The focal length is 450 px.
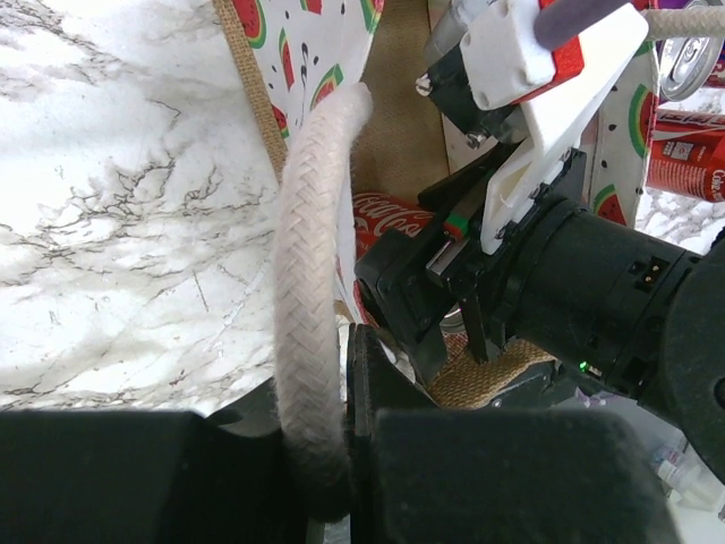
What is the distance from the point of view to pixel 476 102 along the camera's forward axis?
0.120 m

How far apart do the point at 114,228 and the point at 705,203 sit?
62.9 cm

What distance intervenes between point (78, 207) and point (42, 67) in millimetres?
70

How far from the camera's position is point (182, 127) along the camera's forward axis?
249 millimetres

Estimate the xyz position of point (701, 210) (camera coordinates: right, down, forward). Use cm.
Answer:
(41.1, -8.3, 53.9)

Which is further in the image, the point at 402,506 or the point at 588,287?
the point at 588,287

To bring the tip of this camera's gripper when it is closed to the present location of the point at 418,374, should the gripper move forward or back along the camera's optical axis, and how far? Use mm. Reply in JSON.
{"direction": "forward", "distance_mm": 46}

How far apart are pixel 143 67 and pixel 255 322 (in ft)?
0.564

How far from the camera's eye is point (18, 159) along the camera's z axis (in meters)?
0.221

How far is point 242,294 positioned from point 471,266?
196mm

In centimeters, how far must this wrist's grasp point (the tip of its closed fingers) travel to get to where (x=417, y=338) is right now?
4.0

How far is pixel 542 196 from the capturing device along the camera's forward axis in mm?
161

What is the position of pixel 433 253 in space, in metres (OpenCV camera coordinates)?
(0.024, -0.009, 0.160)

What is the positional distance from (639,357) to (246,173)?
22.9 cm

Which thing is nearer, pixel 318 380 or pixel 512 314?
pixel 318 380

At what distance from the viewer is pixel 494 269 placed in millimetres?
161

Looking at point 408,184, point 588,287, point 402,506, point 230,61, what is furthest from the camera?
point 408,184

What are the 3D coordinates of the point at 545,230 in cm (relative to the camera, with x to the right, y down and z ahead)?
(6.5, -1.7, 16.2)

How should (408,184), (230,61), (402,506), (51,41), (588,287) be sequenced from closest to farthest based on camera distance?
1. (402,506)
2. (588,287)
3. (51,41)
4. (230,61)
5. (408,184)

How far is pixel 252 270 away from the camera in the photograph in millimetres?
303

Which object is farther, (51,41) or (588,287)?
(51,41)

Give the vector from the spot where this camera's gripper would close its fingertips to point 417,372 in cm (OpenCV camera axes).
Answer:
(2.9, 2.3, 4.6)

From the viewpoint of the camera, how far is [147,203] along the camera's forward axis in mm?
257

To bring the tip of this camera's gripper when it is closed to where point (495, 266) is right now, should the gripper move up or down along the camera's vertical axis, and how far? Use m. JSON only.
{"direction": "up", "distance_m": 0.022}

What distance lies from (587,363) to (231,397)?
26.1 cm

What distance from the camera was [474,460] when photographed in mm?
32

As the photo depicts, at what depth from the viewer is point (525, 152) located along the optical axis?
5.47 inches
